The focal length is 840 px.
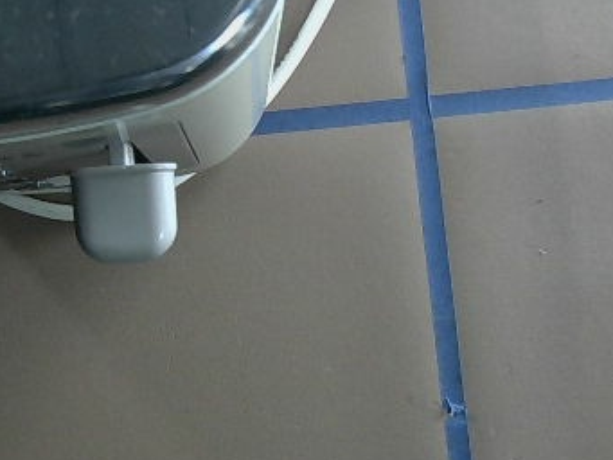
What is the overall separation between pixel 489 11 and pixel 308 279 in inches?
5.60

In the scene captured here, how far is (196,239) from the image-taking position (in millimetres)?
356

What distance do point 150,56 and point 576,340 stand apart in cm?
25.7

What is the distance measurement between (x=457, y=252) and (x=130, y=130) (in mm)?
197

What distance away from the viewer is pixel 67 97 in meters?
0.18

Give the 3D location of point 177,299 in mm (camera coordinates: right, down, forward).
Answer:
(-55, 29, 354)

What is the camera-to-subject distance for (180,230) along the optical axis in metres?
0.35

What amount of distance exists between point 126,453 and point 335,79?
18.2 centimetres

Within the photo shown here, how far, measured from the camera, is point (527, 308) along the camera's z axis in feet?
1.20

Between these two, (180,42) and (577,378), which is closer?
(180,42)

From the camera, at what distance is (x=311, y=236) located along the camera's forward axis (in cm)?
35.9

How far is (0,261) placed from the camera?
34.9 cm

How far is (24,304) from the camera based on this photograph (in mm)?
350

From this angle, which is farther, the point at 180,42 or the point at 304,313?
the point at 304,313

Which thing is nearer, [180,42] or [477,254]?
[180,42]

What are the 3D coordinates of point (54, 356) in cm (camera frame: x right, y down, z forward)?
(-10.5, 5.3, 35.0)

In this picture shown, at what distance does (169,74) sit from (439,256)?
0.684 feet

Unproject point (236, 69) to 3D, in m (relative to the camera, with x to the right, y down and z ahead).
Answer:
(-0.016, -0.037, 0.192)

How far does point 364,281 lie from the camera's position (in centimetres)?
36.0

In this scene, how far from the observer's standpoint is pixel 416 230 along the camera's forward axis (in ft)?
1.19

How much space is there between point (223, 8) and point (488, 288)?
8.73 inches
